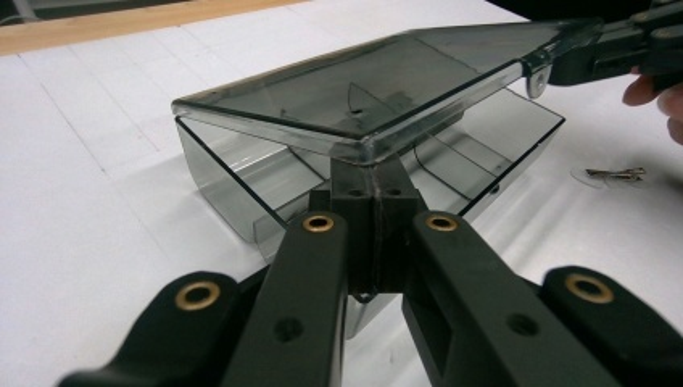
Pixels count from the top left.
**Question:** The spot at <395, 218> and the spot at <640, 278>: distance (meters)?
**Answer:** About 0.196 m.

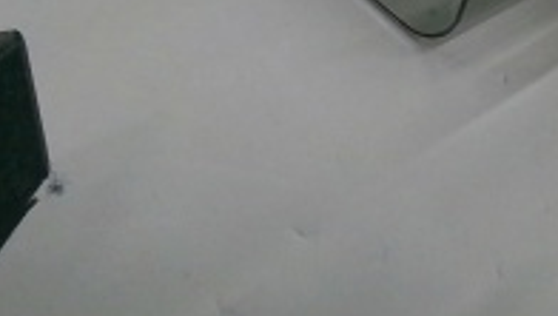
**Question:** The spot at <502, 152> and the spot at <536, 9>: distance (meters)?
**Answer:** About 0.063 m.

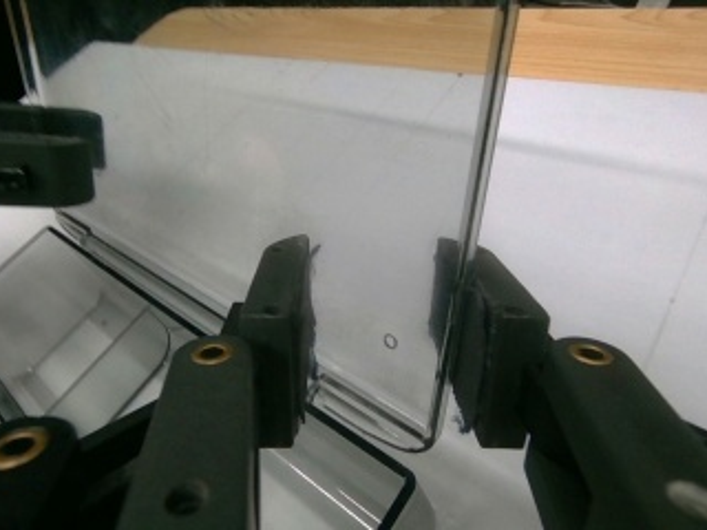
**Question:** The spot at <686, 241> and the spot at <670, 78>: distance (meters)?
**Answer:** About 0.121 m.

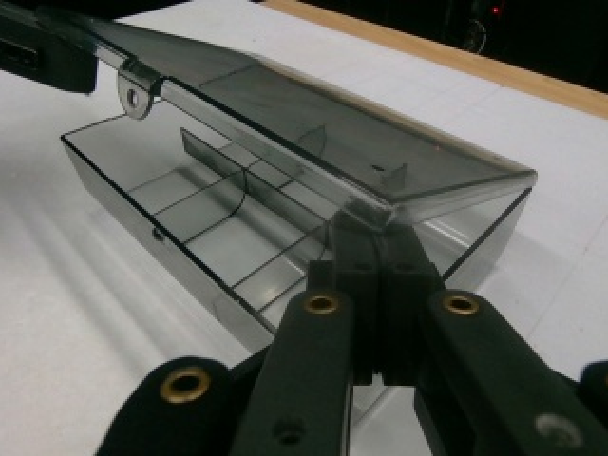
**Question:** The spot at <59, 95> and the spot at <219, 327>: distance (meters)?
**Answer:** About 0.268 m.

